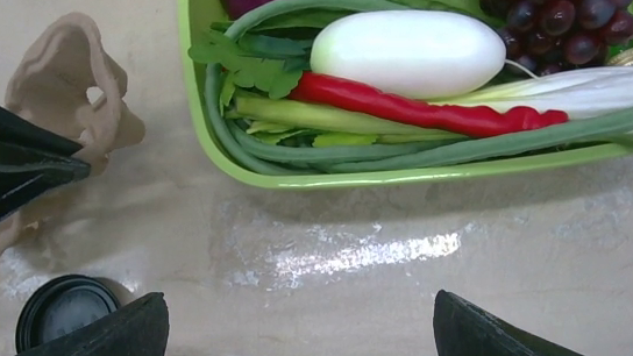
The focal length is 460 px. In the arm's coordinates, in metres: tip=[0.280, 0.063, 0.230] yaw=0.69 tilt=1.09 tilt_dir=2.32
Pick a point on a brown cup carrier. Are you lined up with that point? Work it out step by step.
Brown cup carrier: pixel (68, 63)
Spot straight below the gripper: (337, 327)
Gap right in the image ≈ -0.173 m
Gap up in the image ≈ 0.172 m
Image right, in the arm's axes = (cos(yaw), sin(yaw)) = (cos(0.69), sin(0.69)) = (0.771, 0.637)
Image up, in the arm's axes = (-sin(yaw), cos(yaw)) = (-0.637, 0.771)
Move = gap right · image right + gap up · image up = -0.173 · (0.771, 0.637) + 0.172 · (-0.637, 0.771) = (-0.243, 0.022) m
Target = tip + move = (0.280, 0.063) + (-0.243, 0.022) = (0.037, 0.085) m
Length of the move = √((-0.243)² + 0.022²) = 0.244 m
Lined up (within 0.02 m)? 0.244 ≥ 0.02, so no
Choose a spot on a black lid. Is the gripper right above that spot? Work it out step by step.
Black lid: pixel (70, 301)
Spot straight below the gripper: (337, 327)
Gap right in the image ≈ -0.224 m
Gap up in the image ≈ 0.021 m
Image right, in the arm's axes = (cos(yaw), sin(yaw)) = (cos(0.69), sin(0.69)) = (0.771, 0.637)
Image up, in the arm's axes = (-sin(yaw), cos(yaw)) = (-0.637, 0.771)
Move = gap right · image right + gap up · image up = -0.224 · (0.771, 0.637) + 0.021 · (-0.637, 0.771) = (-0.186, -0.126) m
Target = tip + move = (0.280, 0.063) + (-0.186, -0.126) = (0.094, -0.063) m
Length of the move = √((-0.186)² + (-0.126)²) = 0.225 m
Lined up (within 0.02 m)? 0.225 ≥ 0.02, so no
